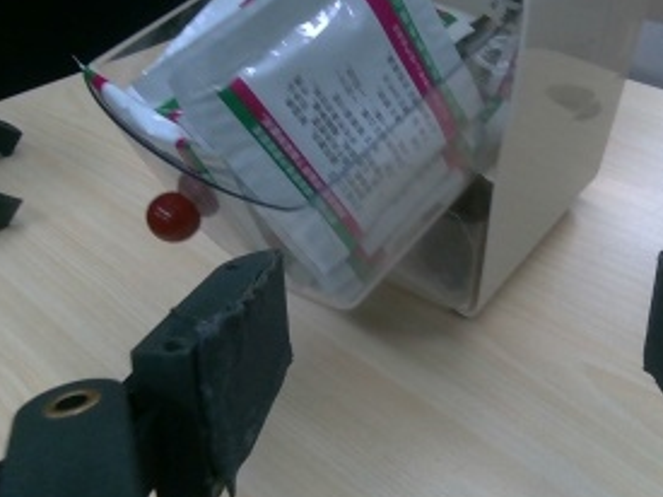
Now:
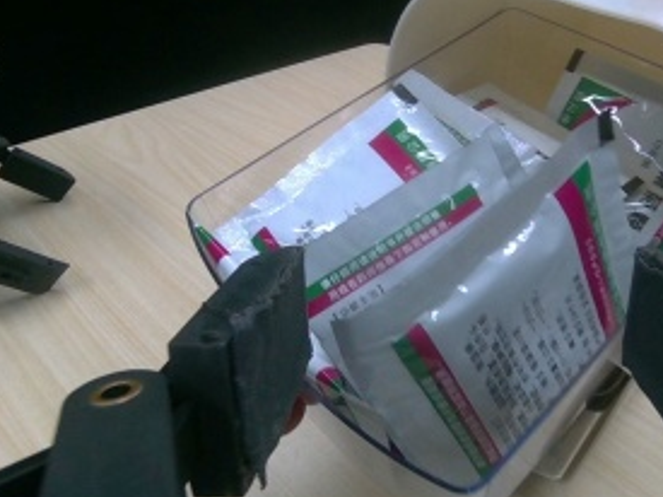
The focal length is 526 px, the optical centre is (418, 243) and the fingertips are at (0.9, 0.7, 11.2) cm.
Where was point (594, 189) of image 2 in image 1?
out of view
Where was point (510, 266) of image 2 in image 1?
[317, 41]
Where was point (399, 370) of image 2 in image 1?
[229, 118]
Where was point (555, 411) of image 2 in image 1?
[395, 178]
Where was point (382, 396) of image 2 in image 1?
[223, 145]
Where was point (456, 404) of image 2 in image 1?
[290, 154]
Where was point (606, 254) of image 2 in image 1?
[421, 45]
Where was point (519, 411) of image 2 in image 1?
[355, 169]
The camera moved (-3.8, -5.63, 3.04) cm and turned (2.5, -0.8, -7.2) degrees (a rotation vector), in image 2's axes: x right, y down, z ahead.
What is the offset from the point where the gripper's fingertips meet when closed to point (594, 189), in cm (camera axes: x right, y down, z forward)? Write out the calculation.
Same point in image 1: out of view, so can't triangulate
Depth by eye ≈ 12.6 cm
Right of the camera = (x - centre x) · depth / focal length = (594 - 418) · 12.6 / 526 = 4.2 cm
Down from the camera = (y - centre y) · depth / focal length = (189 - 243) · 12.6 / 526 = -1.3 cm
From the fingertips = (right, down, depth) - fingertips = (4.2, -1.3, 12.6) - (0.9, 0.7, 11.2) = (3.3, -2.0, 1.4) cm
Would closing now pinch that exact spot? no
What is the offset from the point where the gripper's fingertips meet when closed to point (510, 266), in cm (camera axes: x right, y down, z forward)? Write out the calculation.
Same point in image 1: (317, 41)
Lens distortion: small
With the camera's turn undone = (317, 41) rotated by (-2.5, 0.8, 7.2) degrees = (350, 57)
Parallax in y = 57 - 266 = -209 px
Pixels from centre = 57 - 243 = -186 px
Depth = (focal length · move down - pixels from centre · move ahead) / parallax = (526 · (-5.63) - (-186) · 3.04) / (-209) = (-2961.38 - (-565.44)) / (-209) = -2395.94 / (-209) = 11.5 cm
Right of the camera = (x - centre x) · depth / focal length = (510 - 418) · 11.5 / 526 = 2.0 cm
Down from the camera = (y - centre y) · depth / focal length = (266 - 243) · 11.5 / 526 = 0.5 cm
From the fingertips = (right, down, depth) - fingertips = (2.0, 0.5, 11.5) - (0.9, 0.7, 11.2) = (1.1, -0.2, 0.3) cm
Would closing now pinch that exact spot? yes
